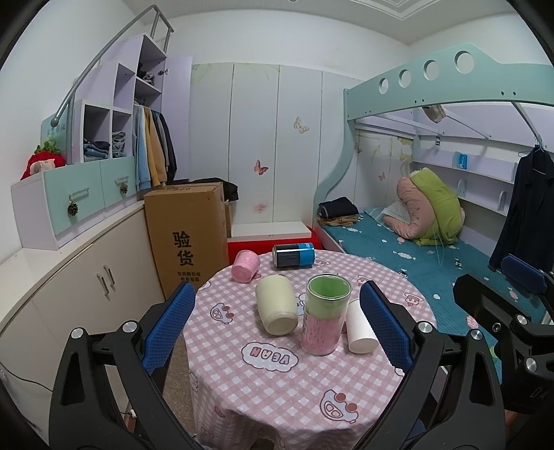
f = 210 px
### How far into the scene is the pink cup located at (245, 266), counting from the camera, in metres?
0.512 metres.

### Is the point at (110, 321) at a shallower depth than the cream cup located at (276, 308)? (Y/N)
N.

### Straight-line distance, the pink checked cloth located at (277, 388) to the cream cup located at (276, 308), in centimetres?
14.2 centimetres.

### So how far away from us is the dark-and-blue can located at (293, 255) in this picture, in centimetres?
57.5 centimetres.

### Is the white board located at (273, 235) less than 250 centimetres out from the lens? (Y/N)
Y.

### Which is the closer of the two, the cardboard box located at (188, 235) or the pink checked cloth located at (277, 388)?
The pink checked cloth.

